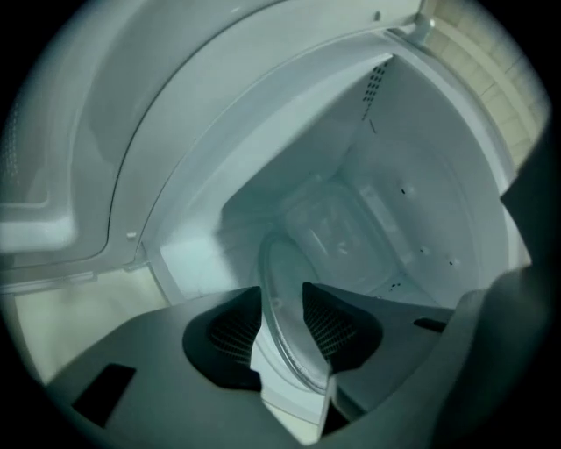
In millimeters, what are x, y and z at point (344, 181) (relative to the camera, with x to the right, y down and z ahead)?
(133, -91, 264)

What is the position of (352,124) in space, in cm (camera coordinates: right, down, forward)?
(6.6, -9.3, 9.7)

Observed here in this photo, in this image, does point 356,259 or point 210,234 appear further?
point 356,259

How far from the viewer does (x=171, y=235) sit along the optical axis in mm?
67

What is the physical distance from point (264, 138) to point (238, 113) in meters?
0.018

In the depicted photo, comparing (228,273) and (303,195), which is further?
(303,195)

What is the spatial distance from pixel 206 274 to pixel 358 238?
0.961 feet

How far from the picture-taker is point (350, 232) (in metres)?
0.275

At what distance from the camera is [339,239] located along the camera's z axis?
0.283 meters

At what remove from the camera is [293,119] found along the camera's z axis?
55 mm

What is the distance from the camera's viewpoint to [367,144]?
0.124 metres

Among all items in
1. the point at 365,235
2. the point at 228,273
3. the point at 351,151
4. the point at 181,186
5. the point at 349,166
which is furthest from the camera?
the point at 365,235

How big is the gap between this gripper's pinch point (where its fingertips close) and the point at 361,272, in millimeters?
248

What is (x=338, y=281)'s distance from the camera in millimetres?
287

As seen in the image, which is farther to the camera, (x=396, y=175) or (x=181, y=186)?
(x=396, y=175)

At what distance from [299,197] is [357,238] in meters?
0.159

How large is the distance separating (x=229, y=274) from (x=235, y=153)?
0.090 meters

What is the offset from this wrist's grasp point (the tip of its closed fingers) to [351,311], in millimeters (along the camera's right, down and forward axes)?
(24, -13, -60)

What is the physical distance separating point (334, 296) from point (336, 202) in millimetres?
245

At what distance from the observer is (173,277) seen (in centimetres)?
6.4

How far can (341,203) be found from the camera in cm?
27.4

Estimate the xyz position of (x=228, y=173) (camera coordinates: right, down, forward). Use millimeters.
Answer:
(-28, -26, 64)

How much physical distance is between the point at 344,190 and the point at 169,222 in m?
0.296

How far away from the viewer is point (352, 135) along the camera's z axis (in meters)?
0.119

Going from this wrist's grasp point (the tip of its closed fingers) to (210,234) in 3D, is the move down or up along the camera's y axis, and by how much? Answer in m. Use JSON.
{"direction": "up", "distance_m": 0.044}

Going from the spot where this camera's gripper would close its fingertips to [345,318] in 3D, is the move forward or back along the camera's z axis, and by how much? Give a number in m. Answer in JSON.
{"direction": "back", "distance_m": 0.061}

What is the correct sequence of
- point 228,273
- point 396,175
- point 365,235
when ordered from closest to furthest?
point 228,273 < point 396,175 < point 365,235
